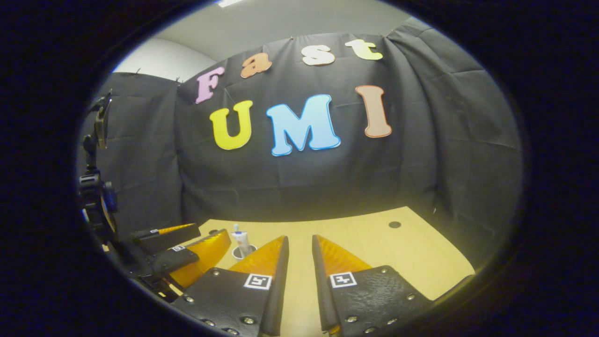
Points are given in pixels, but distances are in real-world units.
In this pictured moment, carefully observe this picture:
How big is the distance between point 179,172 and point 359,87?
1.37 meters

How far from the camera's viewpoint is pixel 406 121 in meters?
0.57

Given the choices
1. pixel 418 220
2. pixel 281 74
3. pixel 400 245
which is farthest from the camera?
pixel 281 74

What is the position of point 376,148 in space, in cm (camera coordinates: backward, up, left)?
(-63.8, 13.1, -36.0)

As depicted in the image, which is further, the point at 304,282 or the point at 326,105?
the point at 326,105

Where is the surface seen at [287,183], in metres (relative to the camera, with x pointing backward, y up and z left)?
(-0.765, -0.062, 0.066)

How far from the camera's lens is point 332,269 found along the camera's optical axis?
7.8cm

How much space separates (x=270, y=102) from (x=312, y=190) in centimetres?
58.5

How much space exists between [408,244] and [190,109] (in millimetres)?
1552

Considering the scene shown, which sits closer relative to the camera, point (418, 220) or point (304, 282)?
point (304, 282)

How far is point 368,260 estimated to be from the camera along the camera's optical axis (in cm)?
34.1

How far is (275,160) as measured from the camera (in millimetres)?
769

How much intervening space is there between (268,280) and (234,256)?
0.39m

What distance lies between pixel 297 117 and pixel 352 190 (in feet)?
1.61

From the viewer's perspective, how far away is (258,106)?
2.486 ft

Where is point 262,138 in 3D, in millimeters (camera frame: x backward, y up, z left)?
(-773, 212, 206)

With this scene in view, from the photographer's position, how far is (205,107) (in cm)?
82.4

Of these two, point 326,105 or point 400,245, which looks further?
point 326,105

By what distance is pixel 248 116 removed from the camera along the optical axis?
77.9cm

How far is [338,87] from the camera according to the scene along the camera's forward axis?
626 mm

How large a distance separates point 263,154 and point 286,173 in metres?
0.17

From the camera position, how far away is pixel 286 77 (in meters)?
0.69

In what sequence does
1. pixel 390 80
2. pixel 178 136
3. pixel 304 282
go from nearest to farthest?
pixel 304 282
pixel 390 80
pixel 178 136
